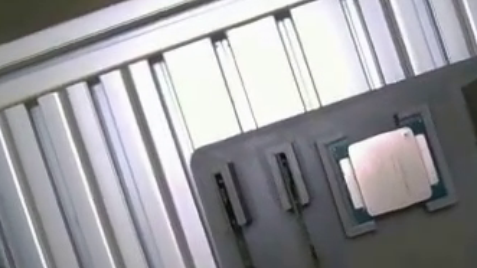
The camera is 33.2 cm above the table.
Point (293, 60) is 0.0 cm above the table.
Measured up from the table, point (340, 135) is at 1.6 cm.
